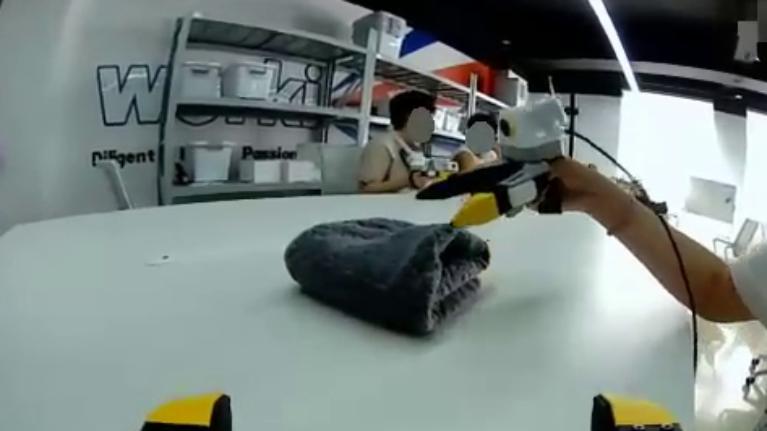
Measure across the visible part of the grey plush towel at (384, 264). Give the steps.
Actual span ≈ 20.5 cm
Opposite edges: (299, 236), (476, 295)
Span in pixels = sqrt((476 - 299)^2 + (295 - 236)^2) = 187 px
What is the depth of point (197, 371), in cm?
19.5
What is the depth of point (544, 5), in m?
3.17
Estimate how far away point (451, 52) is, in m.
4.41
